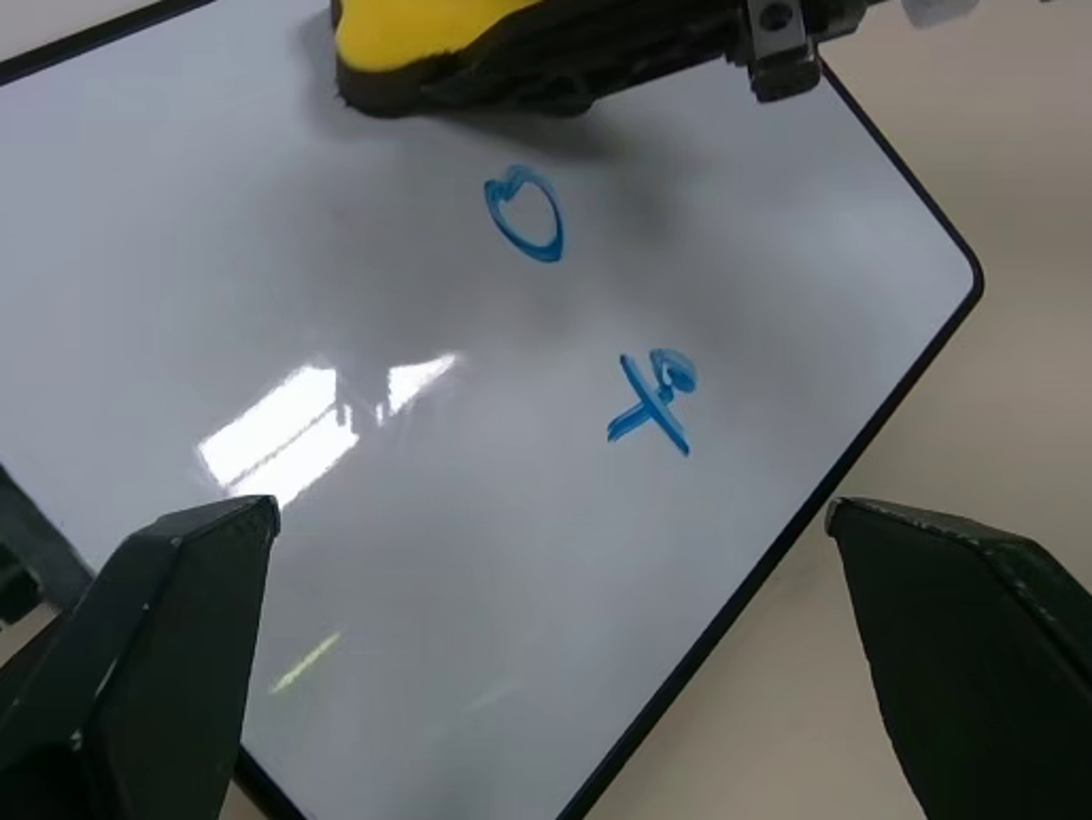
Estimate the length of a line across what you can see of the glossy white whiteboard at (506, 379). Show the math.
Physical size ~ 18.3 cm
Edge pixels: (180, 17), (727, 625)
Size in the image = sqrt((727 - 180)**2 + (625 - 17)**2) = 818 px
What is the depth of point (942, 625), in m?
0.081
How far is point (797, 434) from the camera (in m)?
0.227
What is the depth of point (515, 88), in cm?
18.3
